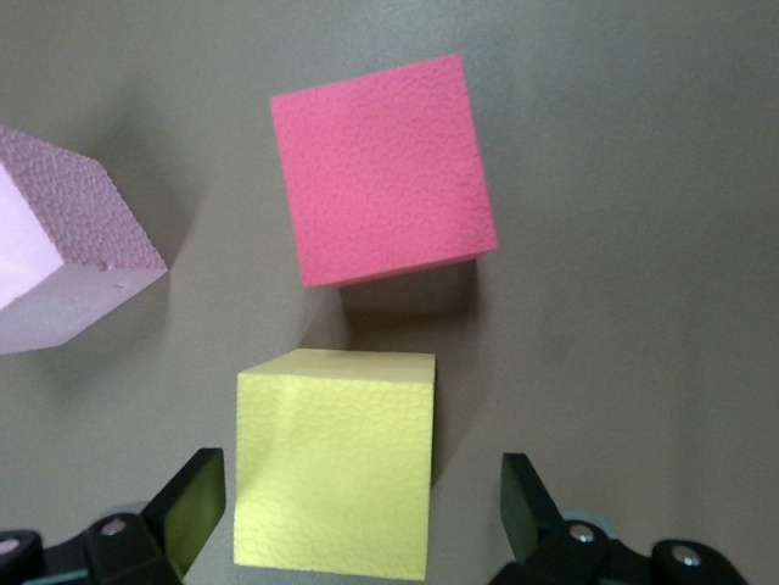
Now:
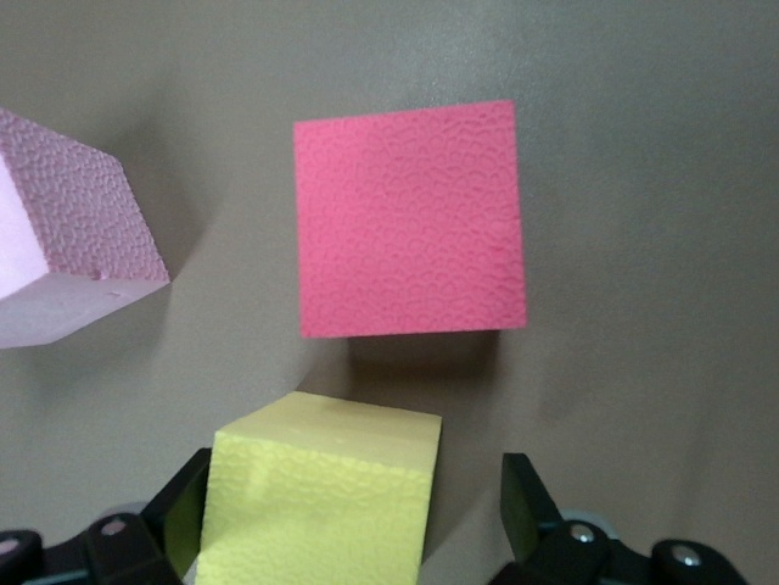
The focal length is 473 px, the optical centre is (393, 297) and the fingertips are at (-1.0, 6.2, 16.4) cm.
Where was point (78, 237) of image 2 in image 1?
[81, 232]
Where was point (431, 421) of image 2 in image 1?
[426, 357]
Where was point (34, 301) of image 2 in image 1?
[50, 297]
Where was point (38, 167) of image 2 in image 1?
[34, 173]
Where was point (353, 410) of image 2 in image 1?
[355, 355]
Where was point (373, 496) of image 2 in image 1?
[384, 410]
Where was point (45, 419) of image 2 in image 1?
[67, 416]
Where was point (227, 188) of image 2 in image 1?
[208, 175]
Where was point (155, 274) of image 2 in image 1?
[153, 264]
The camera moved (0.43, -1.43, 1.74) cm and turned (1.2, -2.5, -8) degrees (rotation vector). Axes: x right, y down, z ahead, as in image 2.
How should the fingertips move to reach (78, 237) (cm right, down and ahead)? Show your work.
Match in image 1: (81, 232)
Lens distortion: small
Corrected for the turn = (81, 232) rotated by (-1.2, 2.5, 8) degrees = (122, 204)
Disparity in x = 122 − 78 = 44 px
Pixels from centre = 122 − 393 = -271 px
Depth = (focal length × move right − pixels from centre × move ahead) / disparity = (473 × 0.43 − (-271) × 1.74) / 44 = (203.39 − (-471.54)) / 44 = 674.93 / 44 = 15.3 cm
Right of the camera = (x − centre x) × depth / focal length = (78 − 393) × 15.3 / 473 = -10.2 cm
Down from the camera = (y − centre y) × depth / focal length = (237 − 297) × 15.3 / 473 = -1.9 cm
Offset = (right, down, depth) − fingertips = (-10.2, -1.9, 15.3) − (-1.0, 6.2, 16.4) = (-9.2, -8.1, -1.1) cm
If I closed now, would that point be between the fingertips? no
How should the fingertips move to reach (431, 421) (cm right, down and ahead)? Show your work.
Match in image 1: (426, 357)
Lens distortion: small
Corrected for the turn = (426, 357) rotated by (-1.2, 2.5, 8) degrees = (437, 373)
Disparity in y = 373 − 421 = -48 px
Pixels from centre = 373 − 297 = 76 px
Depth = (focal length × move down − pixels from centre × move ahead) / disparity = (473 × (-1.43) − 76 × 1.74) / (-48) = (-676.39 − 132.24) / (-48) = -808.63 / (-48) = 16.8 cm
Right of the camera = (x − centre x) × depth / focal length = (431 − 393) × 16.8 / 473 = 1.3 cm
Down from the camera = (y − centre y) × depth / focal length = (421 − 297) × 16.8 / 473 = 4.4 cm
Offset = (right, down, depth) − fingertips = (1.3, 4.4, 16.8) − (-1.0, 6.2, 16.4) = (2.3, -1.8, 0.4) cm
If I closed now, would that point be between the fingertips? maybe
